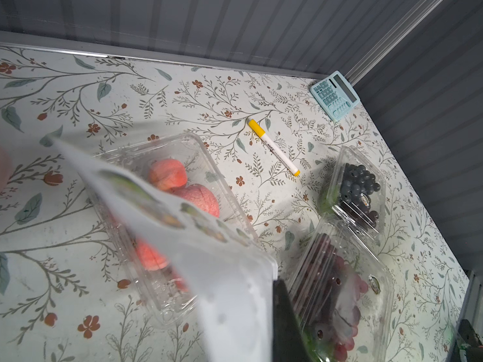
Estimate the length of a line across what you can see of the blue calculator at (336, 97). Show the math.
Actual size: about 11.8 cm
Edge pixels: (323, 79), (348, 112)
Apparent size = sqrt((348 - 323)^2 + (112 - 79)^2) = 41 px
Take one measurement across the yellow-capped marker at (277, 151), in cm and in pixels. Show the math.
Actual size: about 13.9 cm
Edge pixels: (250, 121), (298, 175)
Apparent size = sqrt((298 - 250)^2 + (175 - 121)^2) = 72 px
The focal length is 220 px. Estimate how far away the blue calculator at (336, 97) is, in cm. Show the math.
Depth = focal length * actual size / apparent size = 220 * 11.8 / 41 = 63.3 cm
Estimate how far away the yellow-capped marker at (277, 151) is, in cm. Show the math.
Depth = focal length * actual size / apparent size = 220 * 13.9 / 72 = 42.5 cm
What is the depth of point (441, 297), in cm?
54.1
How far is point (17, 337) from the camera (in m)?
0.185
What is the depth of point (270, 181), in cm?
40.6
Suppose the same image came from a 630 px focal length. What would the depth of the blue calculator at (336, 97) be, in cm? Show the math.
Depth = focal length * actual size / apparent size = 630 * 11.8 / 41 = 181.3 cm
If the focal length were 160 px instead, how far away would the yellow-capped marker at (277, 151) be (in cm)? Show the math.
Depth = focal length * actual size / apparent size = 160 * 13.9 / 72 = 30.9 cm
